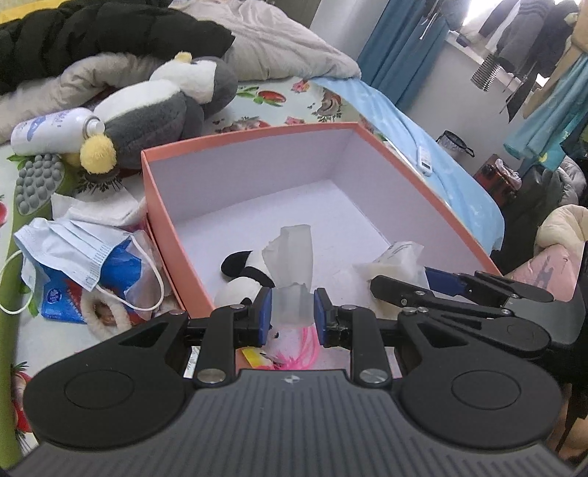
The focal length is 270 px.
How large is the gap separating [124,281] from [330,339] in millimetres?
202

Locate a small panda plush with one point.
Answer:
(241, 277)

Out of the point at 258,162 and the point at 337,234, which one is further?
the point at 337,234

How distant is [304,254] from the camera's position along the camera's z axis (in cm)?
16.4

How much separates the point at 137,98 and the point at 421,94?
2414 mm

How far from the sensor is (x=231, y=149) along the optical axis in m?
0.28

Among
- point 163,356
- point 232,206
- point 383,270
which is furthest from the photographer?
point 232,206

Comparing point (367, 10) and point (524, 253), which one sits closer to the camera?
point (524, 253)

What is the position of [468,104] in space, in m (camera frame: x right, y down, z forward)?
(1.427, -1.038, 1.744)

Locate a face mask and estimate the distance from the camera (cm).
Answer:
(74, 250), 18.7 cm

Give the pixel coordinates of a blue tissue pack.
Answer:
(114, 273)

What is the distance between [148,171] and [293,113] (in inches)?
17.57

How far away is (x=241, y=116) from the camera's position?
0.51 meters

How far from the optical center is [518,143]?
0.90 m

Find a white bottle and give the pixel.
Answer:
[52, 128]

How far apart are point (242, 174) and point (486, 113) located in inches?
88.74

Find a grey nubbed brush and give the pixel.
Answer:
(37,184)

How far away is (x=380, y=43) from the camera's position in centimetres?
192.2

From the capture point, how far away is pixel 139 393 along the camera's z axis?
0.155ft

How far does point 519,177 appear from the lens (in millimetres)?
1353

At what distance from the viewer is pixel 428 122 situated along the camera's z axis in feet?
6.87

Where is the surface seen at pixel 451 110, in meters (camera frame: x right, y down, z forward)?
(1.331, -1.017, 1.883)

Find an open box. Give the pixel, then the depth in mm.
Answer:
[257, 133], 291 mm
